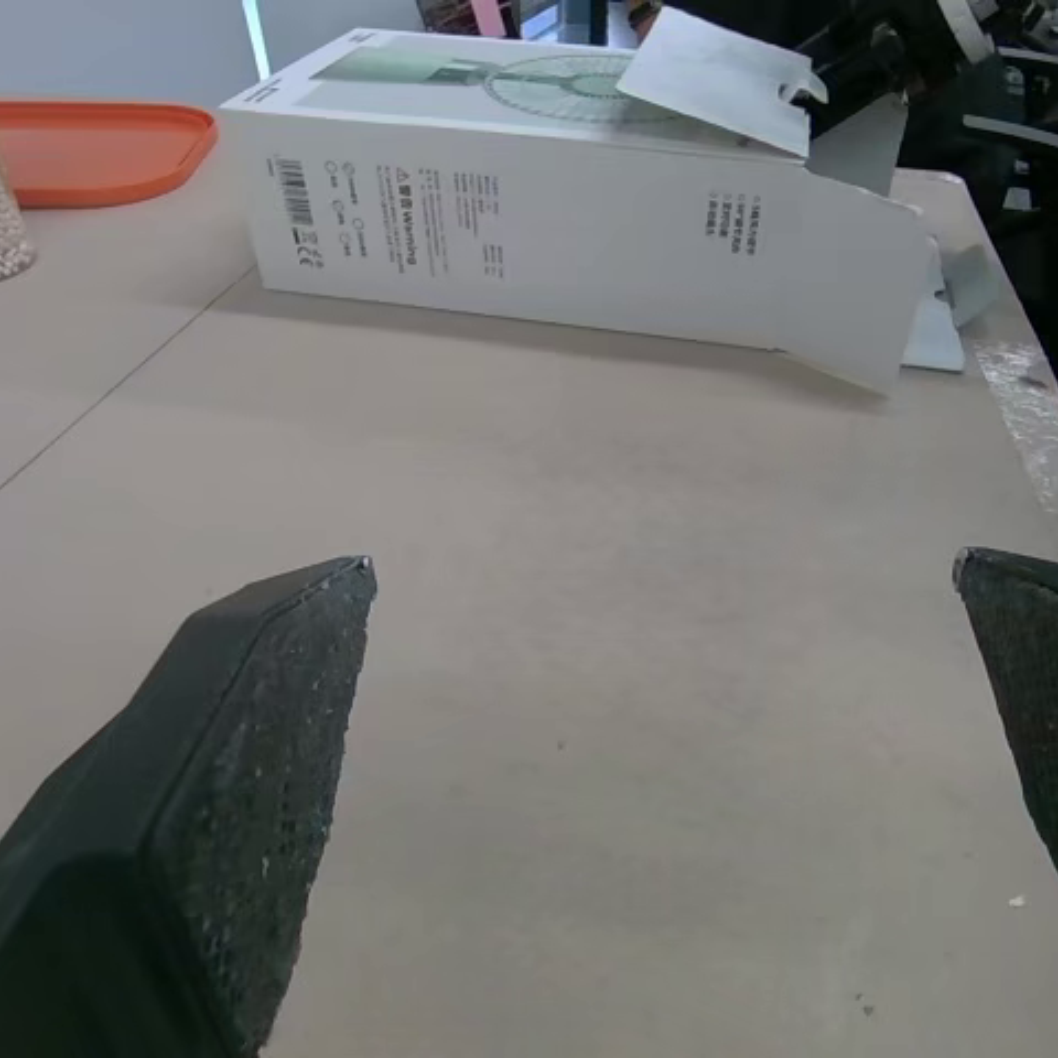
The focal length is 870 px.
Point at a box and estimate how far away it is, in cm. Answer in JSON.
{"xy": [560, 221], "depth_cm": 35.2}
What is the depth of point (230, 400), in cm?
33.0
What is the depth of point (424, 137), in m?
0.34
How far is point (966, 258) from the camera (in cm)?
47.5
